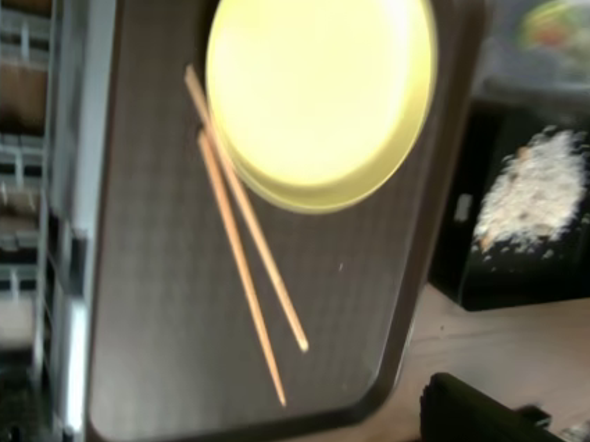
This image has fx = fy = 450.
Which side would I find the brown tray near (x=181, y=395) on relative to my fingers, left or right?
Left.
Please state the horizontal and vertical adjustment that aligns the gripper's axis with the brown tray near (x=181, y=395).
3.7 centimetres to the left and 19.0 centimetres down.
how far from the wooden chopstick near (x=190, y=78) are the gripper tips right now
About 23.1 centimetres.
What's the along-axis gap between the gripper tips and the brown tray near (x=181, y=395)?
About 18.5 centimetres.
